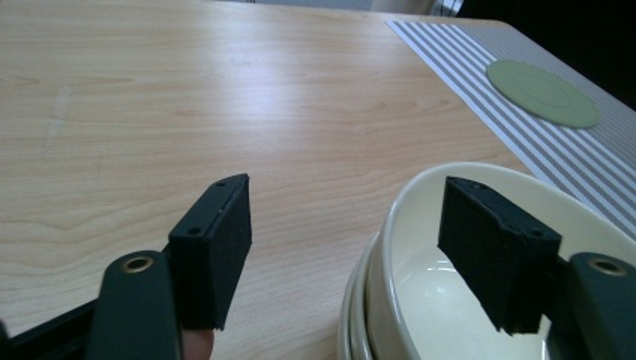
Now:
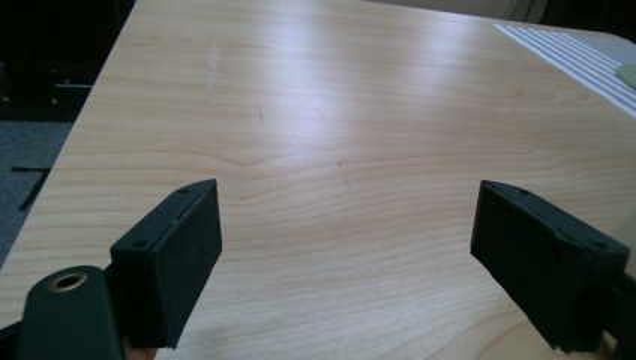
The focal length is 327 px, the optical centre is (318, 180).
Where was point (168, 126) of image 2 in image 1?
out of view
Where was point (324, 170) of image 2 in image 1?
[150, 222]
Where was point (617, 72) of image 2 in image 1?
[487, 69]
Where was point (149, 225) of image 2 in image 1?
on the gripper
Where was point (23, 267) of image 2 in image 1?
out of view
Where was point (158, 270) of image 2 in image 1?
on the gripper
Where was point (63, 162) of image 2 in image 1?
out of view
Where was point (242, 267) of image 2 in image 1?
hidden
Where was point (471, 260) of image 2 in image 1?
[268, 296]
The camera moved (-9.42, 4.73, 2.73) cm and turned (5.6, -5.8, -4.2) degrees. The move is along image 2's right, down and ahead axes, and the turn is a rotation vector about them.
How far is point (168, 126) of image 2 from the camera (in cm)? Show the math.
Match in image 1: out of view, so can't triangulate
Depth by eye ≈ 19.5 cm
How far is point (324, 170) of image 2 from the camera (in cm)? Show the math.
Match in image 1: (150, 222)
Lens distortion: small
Corrected for the turn = (150, 222) rotated by (-5.6, 5.8, 4.2) degrees = (184, 241)
Shift in x = 184 - 324 = -140 px
Pixels from centre = 184 - 318 = -134 px
Depth = (focal length · move right - pixels from centre · move ahead) / shift = (327 · (-9.42) - (-134) · 2.73) / (-140) = (-3080.34 - (-365.82)) / (-140) = -2714.52 / (-140) = 19.4 cm
